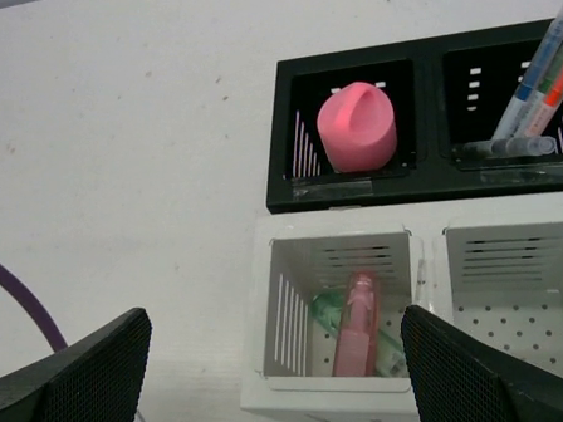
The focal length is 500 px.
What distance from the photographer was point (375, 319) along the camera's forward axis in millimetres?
307

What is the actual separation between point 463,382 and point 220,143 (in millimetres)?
410

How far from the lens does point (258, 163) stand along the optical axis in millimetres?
460

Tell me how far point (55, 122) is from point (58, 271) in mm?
189

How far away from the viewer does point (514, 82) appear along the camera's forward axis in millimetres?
314

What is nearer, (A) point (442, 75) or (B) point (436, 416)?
(B) point (436, 416)

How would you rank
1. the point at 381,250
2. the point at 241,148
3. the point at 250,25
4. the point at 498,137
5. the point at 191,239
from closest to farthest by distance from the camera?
the point at 381,250 → the point at 498,137 → the point at 191,239 → the point at 241,148 → the point at 250,25

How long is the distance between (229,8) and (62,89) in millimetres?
217

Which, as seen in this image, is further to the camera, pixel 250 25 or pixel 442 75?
pixel 250 25

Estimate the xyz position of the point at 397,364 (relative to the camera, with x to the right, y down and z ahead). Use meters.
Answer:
(0.077, 0.102, 0.322)

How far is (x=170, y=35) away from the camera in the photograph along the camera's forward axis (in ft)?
1.881

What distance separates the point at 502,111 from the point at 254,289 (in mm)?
212

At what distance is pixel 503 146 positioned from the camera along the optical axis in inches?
10.53

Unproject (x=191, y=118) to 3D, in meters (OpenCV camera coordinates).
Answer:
(-0.091, -0.093, 0.508)

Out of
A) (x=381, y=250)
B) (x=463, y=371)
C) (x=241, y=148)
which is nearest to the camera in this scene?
(x=463, y=371)

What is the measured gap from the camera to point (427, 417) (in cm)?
12.1

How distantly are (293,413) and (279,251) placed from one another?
89mm

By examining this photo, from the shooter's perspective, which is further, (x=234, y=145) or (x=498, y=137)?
(x=234, y=145)

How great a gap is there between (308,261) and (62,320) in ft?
0.900

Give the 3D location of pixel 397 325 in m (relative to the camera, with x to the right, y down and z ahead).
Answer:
(0.080, 0.079, 0.334)

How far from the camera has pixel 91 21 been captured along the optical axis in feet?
2.060

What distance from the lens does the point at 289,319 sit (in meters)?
0.292

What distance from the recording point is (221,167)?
0.471 m
